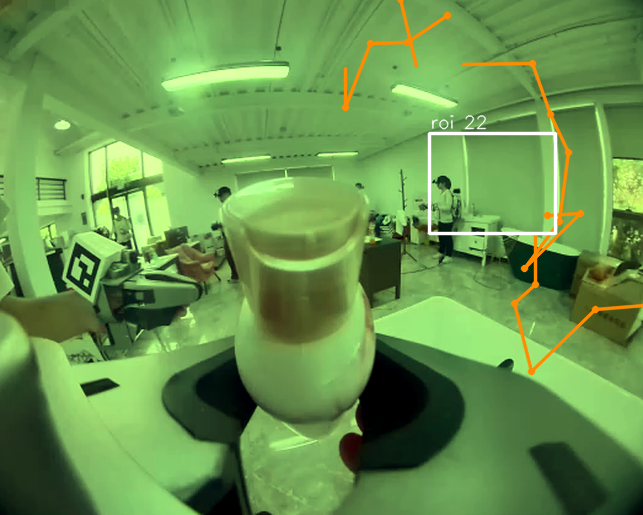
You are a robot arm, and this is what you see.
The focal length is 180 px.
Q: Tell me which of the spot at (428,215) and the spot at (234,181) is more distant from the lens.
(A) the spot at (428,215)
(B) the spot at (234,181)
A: (B)
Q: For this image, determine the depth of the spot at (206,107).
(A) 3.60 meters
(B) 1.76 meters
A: (B)
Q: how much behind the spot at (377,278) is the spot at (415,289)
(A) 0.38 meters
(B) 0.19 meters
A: (A)
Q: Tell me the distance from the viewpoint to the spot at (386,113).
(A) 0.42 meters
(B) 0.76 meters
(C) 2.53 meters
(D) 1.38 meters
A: (C)
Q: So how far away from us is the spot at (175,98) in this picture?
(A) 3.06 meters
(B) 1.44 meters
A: (B)
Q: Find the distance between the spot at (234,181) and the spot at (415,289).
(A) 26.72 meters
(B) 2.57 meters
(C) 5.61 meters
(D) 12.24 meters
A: (C)
